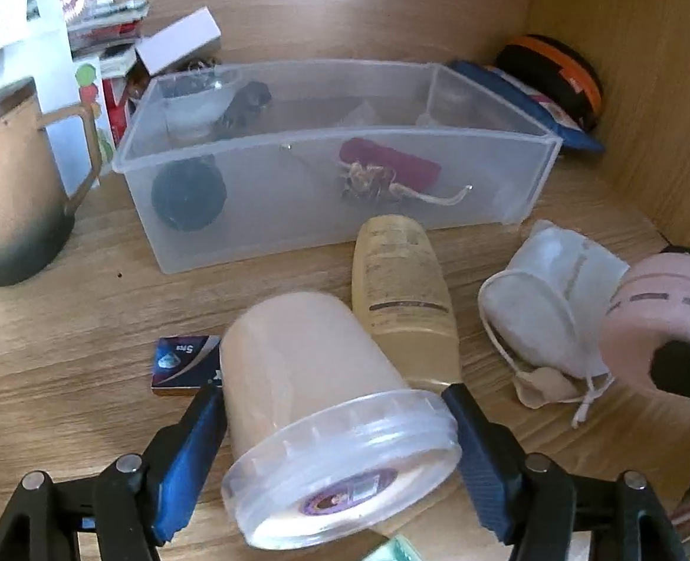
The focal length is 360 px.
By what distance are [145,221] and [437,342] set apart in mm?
146

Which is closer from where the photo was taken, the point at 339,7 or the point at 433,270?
the point at 433,270

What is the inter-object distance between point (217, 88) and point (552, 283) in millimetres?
276

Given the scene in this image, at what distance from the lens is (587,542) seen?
10.1 centimetres

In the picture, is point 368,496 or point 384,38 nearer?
point 368,496

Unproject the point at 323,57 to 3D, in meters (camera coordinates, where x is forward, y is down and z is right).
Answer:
(0.367, -0.261, -0.023)

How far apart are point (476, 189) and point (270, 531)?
212 mm

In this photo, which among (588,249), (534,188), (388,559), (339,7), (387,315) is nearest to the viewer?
(388,559)

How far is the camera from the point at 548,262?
166 millimetres

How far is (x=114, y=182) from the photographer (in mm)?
248

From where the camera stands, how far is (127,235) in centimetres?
20.5

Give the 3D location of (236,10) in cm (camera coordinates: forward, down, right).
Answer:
(29.0, -28.5, -11.0)

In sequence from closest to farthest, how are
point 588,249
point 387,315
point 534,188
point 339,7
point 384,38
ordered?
1. point 387,315
2. point 588,249
3. point 534,188
4. point 339,7
5. point 384,38

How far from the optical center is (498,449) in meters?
0.078

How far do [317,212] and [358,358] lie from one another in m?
0.110

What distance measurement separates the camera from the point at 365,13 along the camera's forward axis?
0.340 m

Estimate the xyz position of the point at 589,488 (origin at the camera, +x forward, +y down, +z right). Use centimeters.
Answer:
(6.3, 5.0, 6.1)

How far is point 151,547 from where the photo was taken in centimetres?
4.7

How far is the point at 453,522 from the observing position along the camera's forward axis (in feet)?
0.369

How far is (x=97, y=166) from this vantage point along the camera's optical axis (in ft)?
0.595

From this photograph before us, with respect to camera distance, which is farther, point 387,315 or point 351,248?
point 351,248

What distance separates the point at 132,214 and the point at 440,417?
0.771 ft

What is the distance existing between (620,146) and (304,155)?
0.413 m
